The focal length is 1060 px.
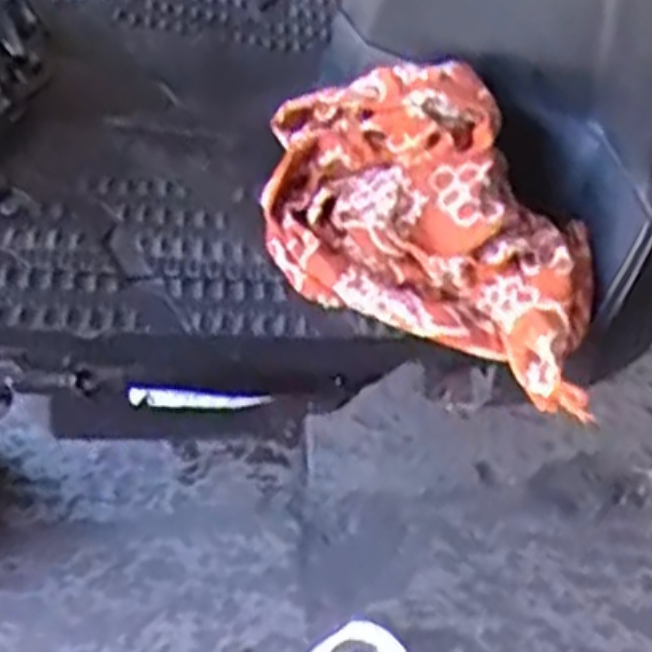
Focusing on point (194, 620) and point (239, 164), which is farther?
point (194, 620)

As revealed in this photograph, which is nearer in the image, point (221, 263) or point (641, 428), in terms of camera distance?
point (221, 263)

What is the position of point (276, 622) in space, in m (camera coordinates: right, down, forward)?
(-0.033, 0.197, 0.695)

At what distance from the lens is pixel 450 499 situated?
758 mm

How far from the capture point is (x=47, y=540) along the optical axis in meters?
0.770

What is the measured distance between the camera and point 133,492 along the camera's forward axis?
31.08 inches

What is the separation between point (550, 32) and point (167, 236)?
0.675 ft

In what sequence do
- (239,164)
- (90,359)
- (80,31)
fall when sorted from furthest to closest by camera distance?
(80,31), (239,164), (90,359)

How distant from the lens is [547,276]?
0.474 meters

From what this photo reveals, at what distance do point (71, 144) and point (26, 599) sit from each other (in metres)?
0.339

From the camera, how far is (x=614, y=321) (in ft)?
1.606

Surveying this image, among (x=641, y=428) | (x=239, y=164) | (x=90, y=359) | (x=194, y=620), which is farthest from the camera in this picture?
(x=641, y=428)

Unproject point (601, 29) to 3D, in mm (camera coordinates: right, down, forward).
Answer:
(127, -136, 486)

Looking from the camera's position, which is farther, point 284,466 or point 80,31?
point 284,466

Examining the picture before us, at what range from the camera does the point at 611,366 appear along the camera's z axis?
0.544 metres

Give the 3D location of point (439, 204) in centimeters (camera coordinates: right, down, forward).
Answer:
(5.2, -5.5, 48.1)

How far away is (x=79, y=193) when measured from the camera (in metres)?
0.515

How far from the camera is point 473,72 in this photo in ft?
1.695

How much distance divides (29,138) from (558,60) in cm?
26.6

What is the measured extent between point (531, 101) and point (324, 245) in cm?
13.5

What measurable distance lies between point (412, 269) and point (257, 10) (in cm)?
27.9

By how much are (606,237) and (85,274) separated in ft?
0.797

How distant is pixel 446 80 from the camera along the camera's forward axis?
0.511 metres
